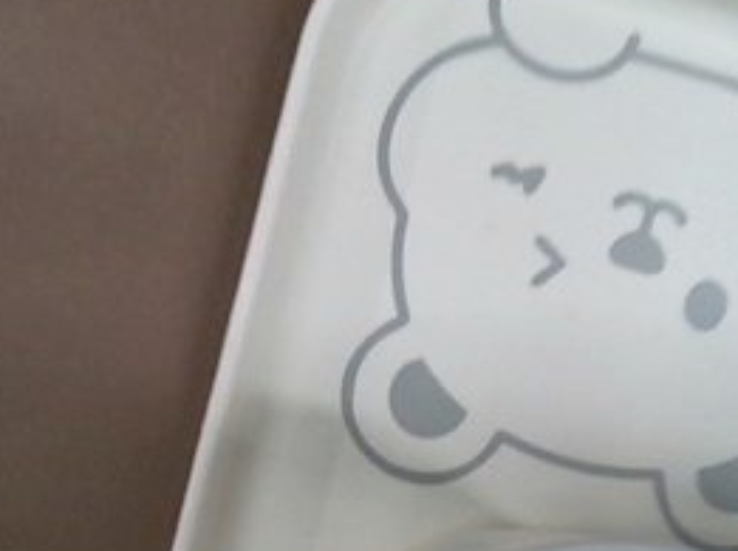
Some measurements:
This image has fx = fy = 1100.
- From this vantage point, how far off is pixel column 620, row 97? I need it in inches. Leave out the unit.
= 8.0
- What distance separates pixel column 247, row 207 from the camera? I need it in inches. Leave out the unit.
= 8.0
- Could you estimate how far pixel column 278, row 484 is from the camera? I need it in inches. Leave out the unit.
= 7.9
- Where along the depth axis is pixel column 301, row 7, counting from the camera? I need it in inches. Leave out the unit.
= 8.0
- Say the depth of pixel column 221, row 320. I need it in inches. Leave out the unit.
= 8.0
